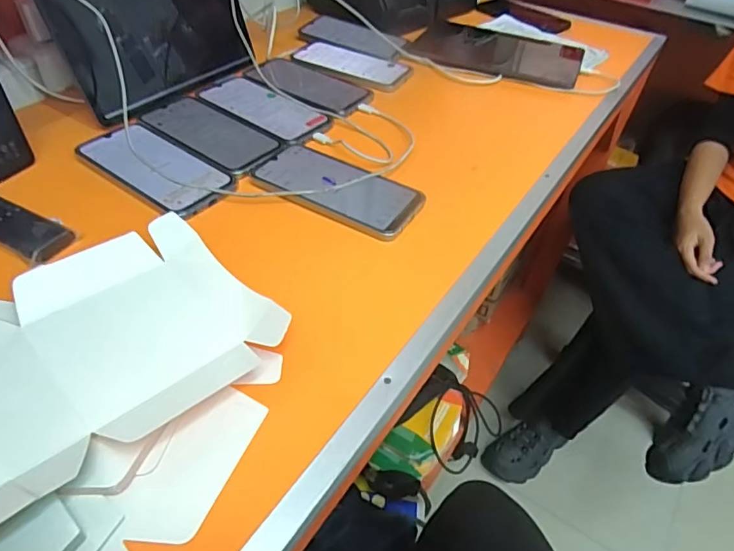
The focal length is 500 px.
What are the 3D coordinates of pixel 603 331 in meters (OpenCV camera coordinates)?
(0.439, 0.104, 0.927)

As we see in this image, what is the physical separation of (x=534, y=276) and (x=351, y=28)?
0.738m

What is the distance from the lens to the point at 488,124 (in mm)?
638

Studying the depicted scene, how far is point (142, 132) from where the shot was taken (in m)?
0.558

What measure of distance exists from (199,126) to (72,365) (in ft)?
1.103

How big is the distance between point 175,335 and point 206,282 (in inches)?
2.03

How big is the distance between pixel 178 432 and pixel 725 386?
2.893ft

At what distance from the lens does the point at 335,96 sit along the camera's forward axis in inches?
25.87

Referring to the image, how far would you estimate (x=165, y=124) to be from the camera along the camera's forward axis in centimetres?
57.8

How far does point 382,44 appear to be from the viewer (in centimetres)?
77.3

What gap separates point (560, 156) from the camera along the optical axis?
578mm

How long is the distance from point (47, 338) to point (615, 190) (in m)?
0.807

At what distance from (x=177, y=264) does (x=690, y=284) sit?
823mm

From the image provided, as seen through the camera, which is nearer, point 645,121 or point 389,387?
point 389,387

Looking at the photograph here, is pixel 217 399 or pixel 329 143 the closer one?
pixel 217 399

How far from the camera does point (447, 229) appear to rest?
48.5 centimetres

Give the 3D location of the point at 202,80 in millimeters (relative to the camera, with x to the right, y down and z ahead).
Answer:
(-218, -259, 669)

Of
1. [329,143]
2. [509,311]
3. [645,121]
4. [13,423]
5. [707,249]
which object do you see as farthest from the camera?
[645,121]

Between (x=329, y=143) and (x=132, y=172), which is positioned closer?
(x=132, y=172)

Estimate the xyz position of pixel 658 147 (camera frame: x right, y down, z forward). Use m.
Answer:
(0.857, -0.378, 1.470)

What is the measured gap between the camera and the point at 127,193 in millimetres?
490

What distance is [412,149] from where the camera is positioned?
0.572 m

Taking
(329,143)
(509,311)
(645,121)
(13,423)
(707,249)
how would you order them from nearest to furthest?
(13,423), (329,143), (707,249), (509,311), (645,121)
